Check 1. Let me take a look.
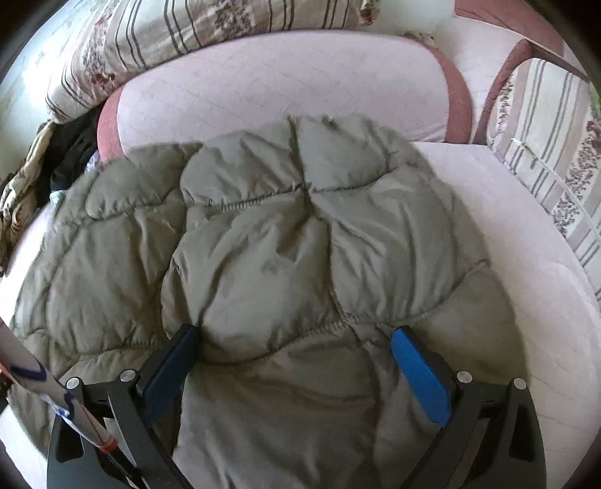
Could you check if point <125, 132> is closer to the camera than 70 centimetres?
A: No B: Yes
B
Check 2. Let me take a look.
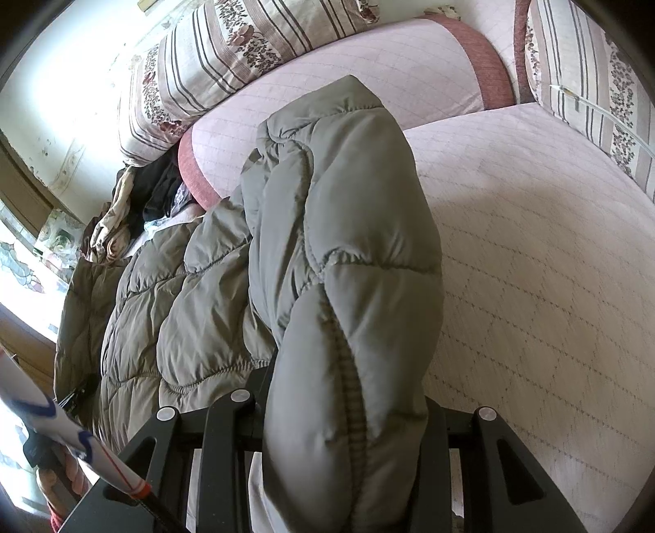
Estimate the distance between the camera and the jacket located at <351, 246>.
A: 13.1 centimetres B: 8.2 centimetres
B
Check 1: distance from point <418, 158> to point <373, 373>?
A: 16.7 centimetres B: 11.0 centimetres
A
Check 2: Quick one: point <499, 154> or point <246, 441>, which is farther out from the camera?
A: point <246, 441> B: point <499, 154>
B
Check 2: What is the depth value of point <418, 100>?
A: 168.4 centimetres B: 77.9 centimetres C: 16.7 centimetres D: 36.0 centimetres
D
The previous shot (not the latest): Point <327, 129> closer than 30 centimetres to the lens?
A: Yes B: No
A
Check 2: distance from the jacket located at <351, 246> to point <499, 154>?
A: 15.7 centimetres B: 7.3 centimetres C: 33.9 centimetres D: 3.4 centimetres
C
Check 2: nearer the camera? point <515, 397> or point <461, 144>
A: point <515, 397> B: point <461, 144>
A
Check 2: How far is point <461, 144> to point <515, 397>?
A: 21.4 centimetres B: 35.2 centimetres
B
